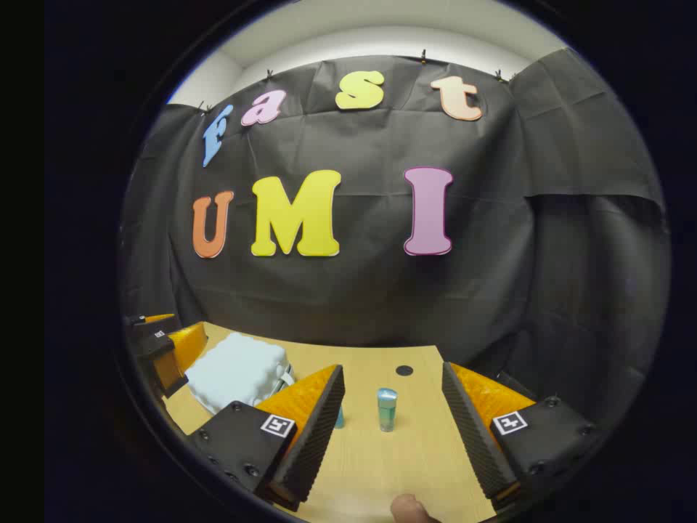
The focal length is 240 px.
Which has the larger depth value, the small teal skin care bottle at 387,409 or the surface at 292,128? The surface at 292,128.
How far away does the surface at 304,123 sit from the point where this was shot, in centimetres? Around 74.0 centimetres.
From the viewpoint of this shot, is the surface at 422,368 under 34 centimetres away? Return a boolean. False
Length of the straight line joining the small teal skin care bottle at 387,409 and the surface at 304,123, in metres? Around 1.002 metres.
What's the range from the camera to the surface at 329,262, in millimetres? Around 794 millimetres.
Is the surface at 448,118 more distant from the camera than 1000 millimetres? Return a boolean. False
